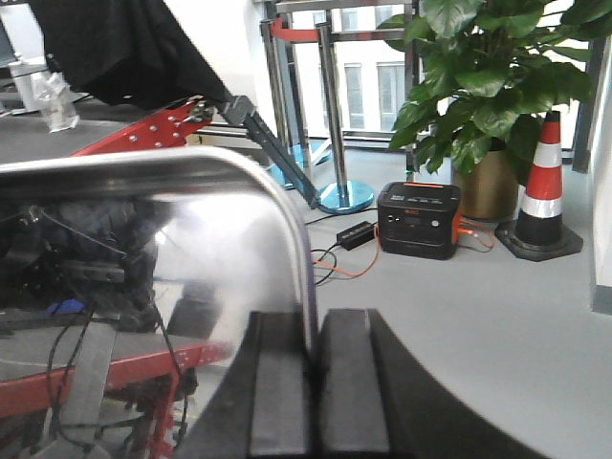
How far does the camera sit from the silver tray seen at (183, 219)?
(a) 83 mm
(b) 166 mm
(b)
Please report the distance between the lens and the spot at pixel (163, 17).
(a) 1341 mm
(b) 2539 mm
(a)
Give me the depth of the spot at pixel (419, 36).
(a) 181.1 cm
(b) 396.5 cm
(a)
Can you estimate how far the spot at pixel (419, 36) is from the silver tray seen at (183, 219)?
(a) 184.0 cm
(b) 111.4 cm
(a)
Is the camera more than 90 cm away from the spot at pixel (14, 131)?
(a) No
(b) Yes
(b)
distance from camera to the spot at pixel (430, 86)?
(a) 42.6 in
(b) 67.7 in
(b)
